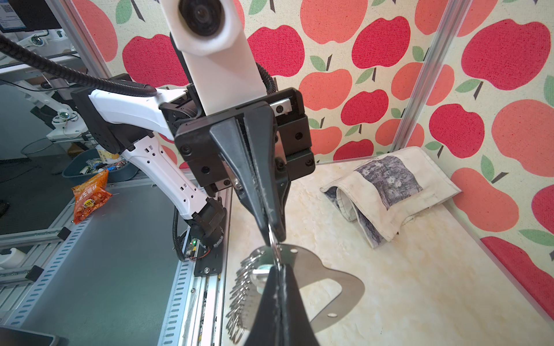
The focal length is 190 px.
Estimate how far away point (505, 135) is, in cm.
48.4
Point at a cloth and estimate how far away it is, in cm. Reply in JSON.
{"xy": [399, 184], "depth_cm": 61.5}
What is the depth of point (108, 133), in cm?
33.6
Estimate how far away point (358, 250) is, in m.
0.548
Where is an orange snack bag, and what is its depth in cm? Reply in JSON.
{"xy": [91, 195], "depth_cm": 65.2}
